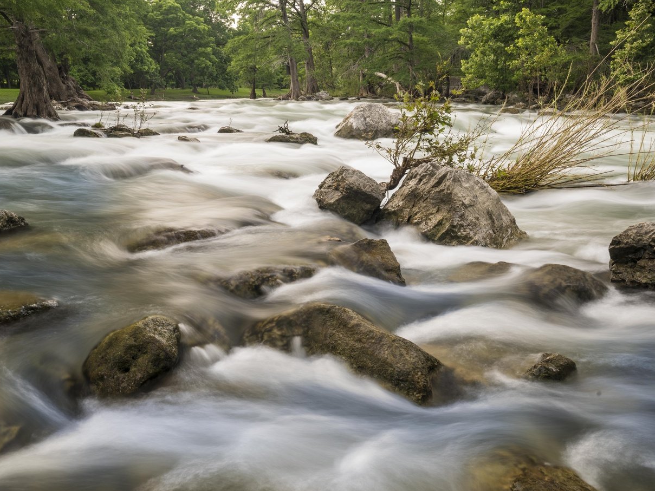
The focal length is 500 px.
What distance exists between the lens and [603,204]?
283 inches

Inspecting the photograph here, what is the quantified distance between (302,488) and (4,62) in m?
51.6

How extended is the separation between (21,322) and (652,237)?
483cm

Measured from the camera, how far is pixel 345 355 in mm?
3208

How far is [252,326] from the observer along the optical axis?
3.61 meters

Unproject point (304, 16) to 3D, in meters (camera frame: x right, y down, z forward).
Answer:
(-1.59, -15.72, 34.24)

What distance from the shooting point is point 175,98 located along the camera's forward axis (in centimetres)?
4927

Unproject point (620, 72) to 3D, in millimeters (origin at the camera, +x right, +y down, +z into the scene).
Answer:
(4282, -2524, 7142)

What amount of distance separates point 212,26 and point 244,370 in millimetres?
72703

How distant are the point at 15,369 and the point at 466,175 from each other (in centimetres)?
466

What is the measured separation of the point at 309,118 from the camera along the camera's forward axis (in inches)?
804

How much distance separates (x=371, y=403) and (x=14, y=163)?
8678 mm

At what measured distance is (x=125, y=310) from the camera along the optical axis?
3572mm

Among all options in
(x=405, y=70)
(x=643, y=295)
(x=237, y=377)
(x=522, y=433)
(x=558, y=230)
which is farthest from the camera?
(x=405, y=70)

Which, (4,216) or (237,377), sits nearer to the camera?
(237,377)

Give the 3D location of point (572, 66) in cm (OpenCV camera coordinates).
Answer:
(1050, -767, 2097)

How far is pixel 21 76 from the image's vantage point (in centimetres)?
1522

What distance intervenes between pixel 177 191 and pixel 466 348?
529 cm

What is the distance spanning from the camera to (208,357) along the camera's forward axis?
329 cm

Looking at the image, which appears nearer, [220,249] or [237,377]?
[237,377]

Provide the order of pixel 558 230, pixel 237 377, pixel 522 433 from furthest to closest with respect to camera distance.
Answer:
pixel 558 230 → pixel 237 377 → pixel 522 433

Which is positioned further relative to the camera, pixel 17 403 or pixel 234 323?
pixel 234 323

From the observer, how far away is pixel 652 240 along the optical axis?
4.17 m
